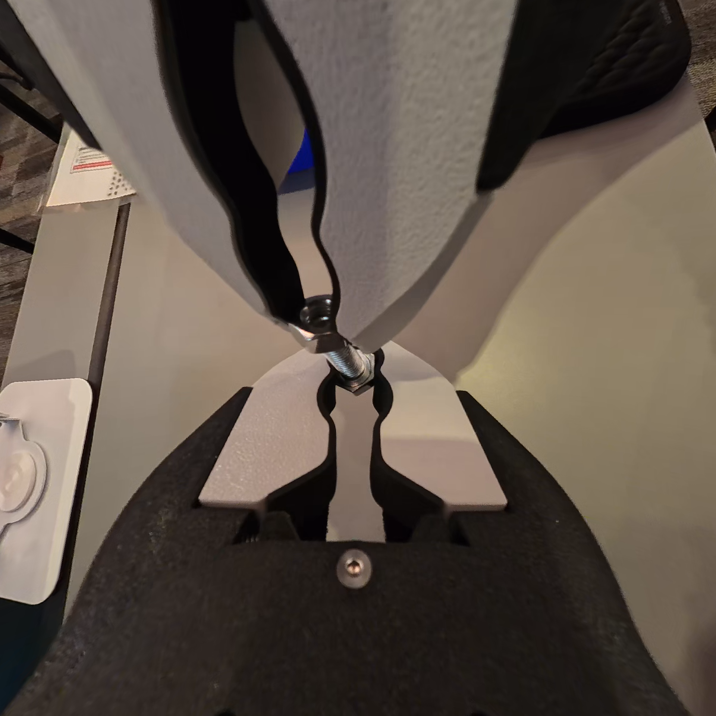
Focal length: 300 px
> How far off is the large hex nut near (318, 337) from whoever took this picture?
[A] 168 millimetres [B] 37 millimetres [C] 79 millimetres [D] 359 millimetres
[C]
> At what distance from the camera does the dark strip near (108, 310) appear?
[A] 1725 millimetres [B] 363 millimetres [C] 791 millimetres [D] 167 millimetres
[B]
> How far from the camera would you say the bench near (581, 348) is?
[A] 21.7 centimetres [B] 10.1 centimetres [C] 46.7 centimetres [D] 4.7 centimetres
[A]
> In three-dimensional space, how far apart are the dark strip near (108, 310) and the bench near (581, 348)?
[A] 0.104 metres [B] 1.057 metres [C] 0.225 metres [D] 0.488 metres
[D]
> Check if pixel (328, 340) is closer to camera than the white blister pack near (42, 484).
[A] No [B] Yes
[B]
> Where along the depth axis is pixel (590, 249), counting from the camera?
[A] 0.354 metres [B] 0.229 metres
[B]
